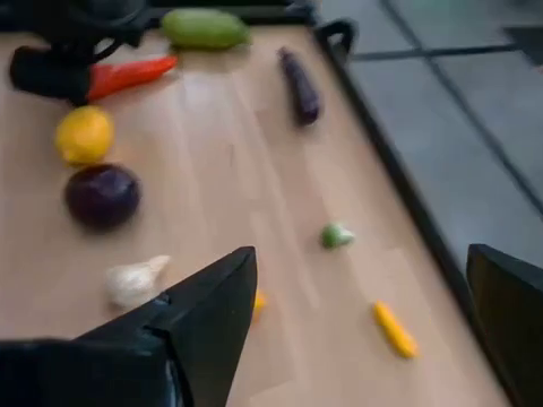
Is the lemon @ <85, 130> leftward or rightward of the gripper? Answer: Left.
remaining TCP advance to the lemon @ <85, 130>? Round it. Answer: Close to 31 cm.
